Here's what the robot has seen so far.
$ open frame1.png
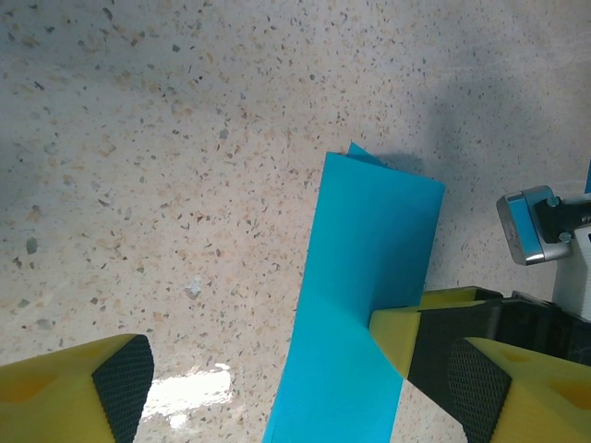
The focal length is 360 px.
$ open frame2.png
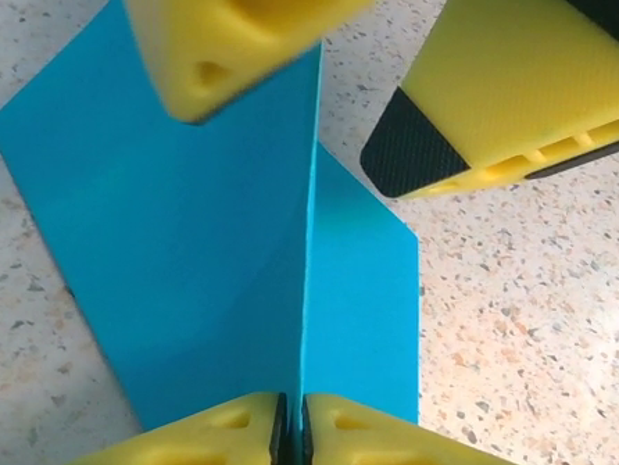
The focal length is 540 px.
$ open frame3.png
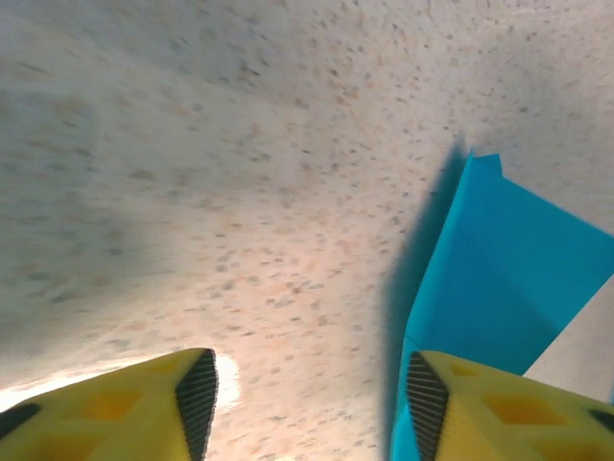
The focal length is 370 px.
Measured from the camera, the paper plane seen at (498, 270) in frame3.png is 0.173 m away.
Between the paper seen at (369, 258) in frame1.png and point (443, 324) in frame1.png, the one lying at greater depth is the paper seen at (369, 258) in frame1.png.
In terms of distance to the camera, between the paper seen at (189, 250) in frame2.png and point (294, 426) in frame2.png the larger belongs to the paper seen at (189, 250) in frame2.png.
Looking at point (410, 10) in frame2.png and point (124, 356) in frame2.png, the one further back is point (410, 10) in frame2.png.
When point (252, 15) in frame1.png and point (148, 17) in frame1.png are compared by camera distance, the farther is point (252, 15) in frame1.png.
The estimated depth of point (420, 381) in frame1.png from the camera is 0.180 m.
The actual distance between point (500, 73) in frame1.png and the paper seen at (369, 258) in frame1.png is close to 0.247 m.
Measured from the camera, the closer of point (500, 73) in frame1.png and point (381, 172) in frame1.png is point (381, 172) in frame1.png.
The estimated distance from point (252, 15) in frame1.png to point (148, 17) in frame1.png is 0.049 m.
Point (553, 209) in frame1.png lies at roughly 0.185 m from the camera.
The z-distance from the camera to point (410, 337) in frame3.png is 0.184 m.
